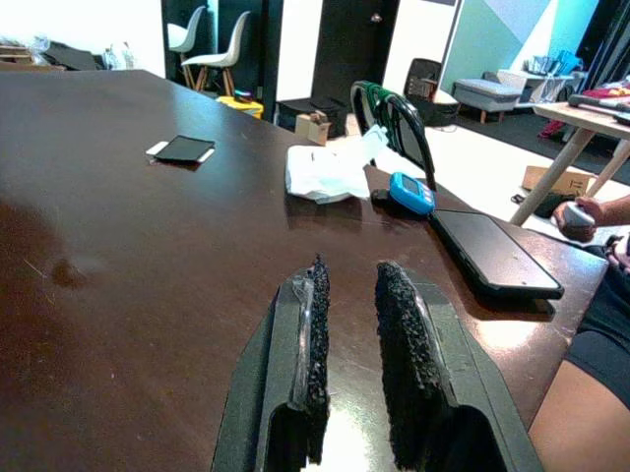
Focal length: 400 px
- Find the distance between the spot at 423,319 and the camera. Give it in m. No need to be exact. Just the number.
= 0.08
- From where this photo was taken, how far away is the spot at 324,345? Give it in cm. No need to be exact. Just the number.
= 8
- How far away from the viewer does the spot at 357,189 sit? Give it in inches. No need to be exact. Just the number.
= 18
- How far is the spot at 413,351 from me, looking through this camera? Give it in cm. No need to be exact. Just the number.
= 7
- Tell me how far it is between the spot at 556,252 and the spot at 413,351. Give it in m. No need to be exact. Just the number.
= 0.44
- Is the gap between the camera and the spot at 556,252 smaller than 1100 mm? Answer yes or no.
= Yes.
